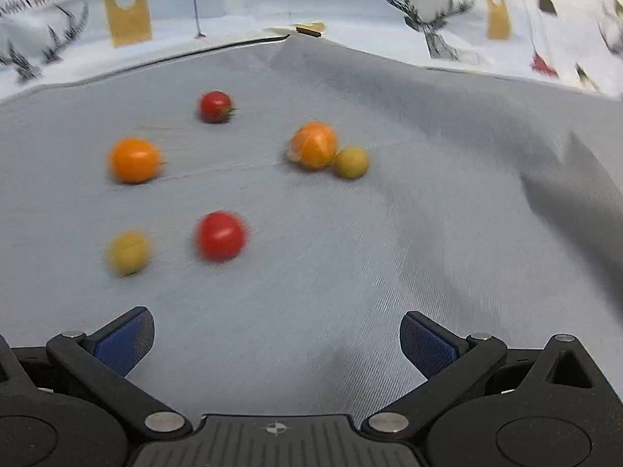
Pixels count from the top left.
For the small yellow-green fruit located at (351, 161) versus the cloth located at (383, 263) in the camera frame, the vertical direction is up.
In this picture, the orange fruit located at (134, 160) is positioned, with respect to the cloth located at (383, 263), to the left.
If the robot picked up the small yellow-green fruit located at (351, 161), it would carry it to the orange fruit located at (134, 160) by moving it to the left in the frame.
The orange fruit located at (134, 160) is the target; the vertical direction the cloth located at (383, 263) needs to travel in the image is up.
